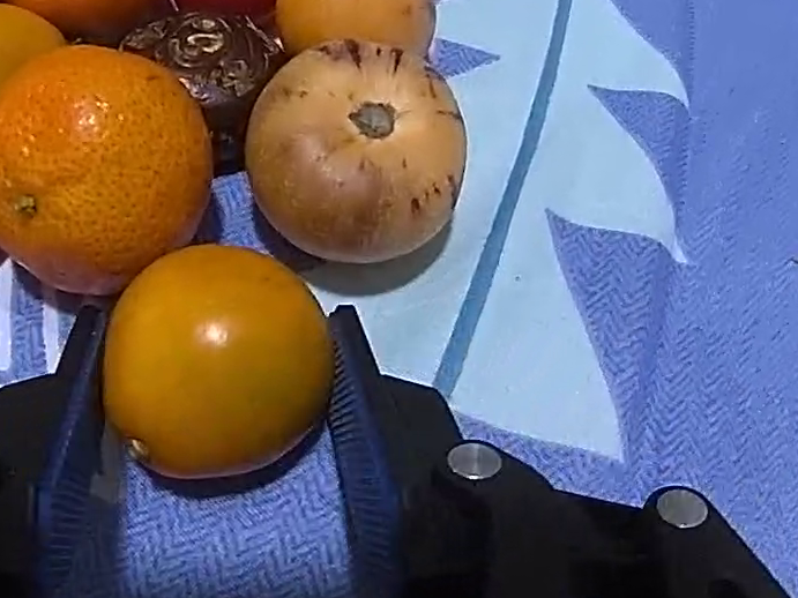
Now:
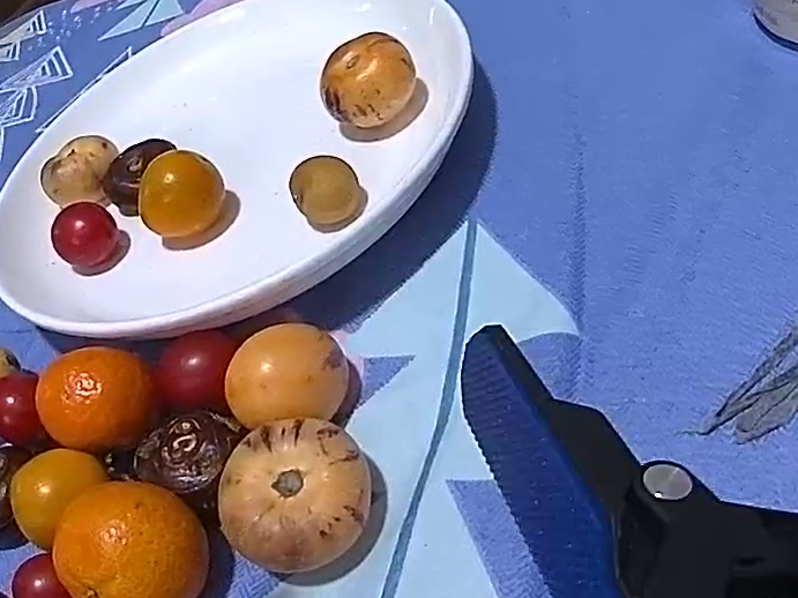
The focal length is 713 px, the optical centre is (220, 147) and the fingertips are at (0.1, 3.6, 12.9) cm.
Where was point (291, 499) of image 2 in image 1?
[375, 142]
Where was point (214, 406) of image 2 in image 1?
[251, 15]
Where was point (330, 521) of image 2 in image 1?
[428, 188]
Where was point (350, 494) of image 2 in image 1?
[454, 163]
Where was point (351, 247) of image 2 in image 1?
out of view
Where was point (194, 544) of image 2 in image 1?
[205, 173]
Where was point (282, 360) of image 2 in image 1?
out of view
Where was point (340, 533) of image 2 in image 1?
[431, 213]
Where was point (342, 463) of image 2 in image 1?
[450, 118]
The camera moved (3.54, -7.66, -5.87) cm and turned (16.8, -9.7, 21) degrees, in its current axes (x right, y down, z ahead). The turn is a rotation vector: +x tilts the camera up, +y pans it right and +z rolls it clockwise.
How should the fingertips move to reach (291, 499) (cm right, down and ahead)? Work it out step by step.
Same point in image 1: (375, 142)
Lens distortion: large, but it has little effect on this depth
With the camera's turn undone = (375, 142) rotated by (-16.8, 9.7, -21) degrees = (539, 273)
Shift in x = 539 - 291 = 248 px
Pixels from centre = 539 - 220 = 319 px
Depth = (focal length * move right - pixels from centre * move ahead) / shift = (713 * 3.54 - 319 * (-5.87)) / 248 = (2524.02 - (-1872.53)) / 248 = 4396.55 / 248 = 17.7 cm
Right of the camera: about 1.9 cm
Down from the camera: about 9.6 cm
From the fingertips = (right, down, depth) - fingertips = (1.9, 9.6, 17.7) - (0.1, 3.6, 12.9) = (1.8, 6.0, 4.8) cm
Would closing now pinch that exact spot? no
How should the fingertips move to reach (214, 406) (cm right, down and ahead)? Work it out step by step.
Same point in image 1: (251, 15)
Lens distortion: small
With the camera's turn undone = (251, 15) rotated by (-16.8, 9.7, -21) degrees = (359, 197)
Shift in y = 197 - 406 = -209 px
Pixels from centre = 197 - 147 = 50 px
Depth = (focal length * move down - pixels from centre * move ahead) / shift = (713 * (-7.66) - 50 * (-5.87)) / (-209) = (-5461.58 - (-293.5)) / (-209) = -5168.08 / (-209) = 24.7 cm
Right of the camera: about -0.2 cm
Down from the camera: about 9.4 cm
From the fingertips = (right, down, depth) - fingertips = (-0.2, 9.4, 24.7) - (0.1, 3.6, 12.9) = (-0.3, 5.8, 11.8) cm
Would closing now pinch that exact spot? no
